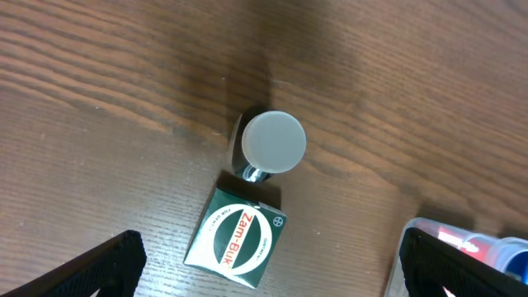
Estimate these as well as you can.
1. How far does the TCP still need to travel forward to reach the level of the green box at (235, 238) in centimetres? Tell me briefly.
About 8.6 cm.
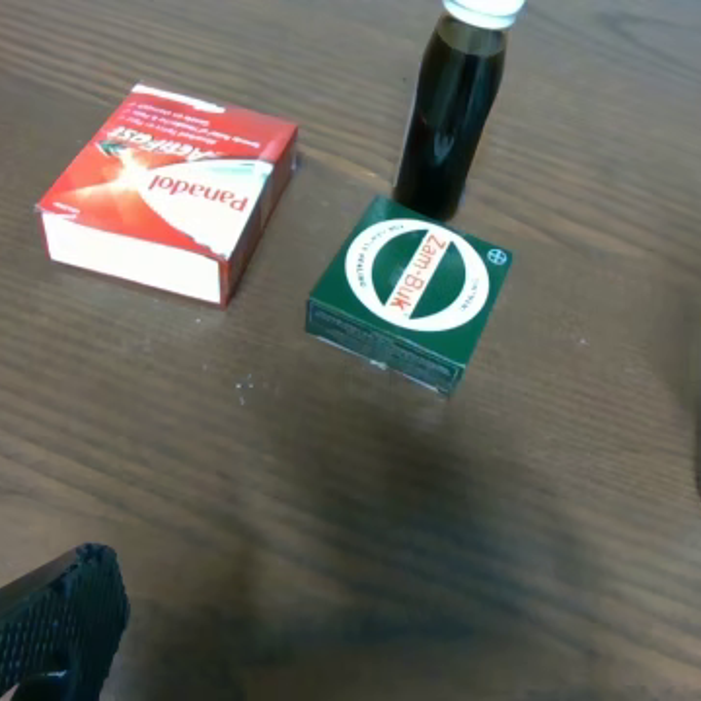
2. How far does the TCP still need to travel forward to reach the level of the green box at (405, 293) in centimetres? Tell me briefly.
About 15.1 cm.
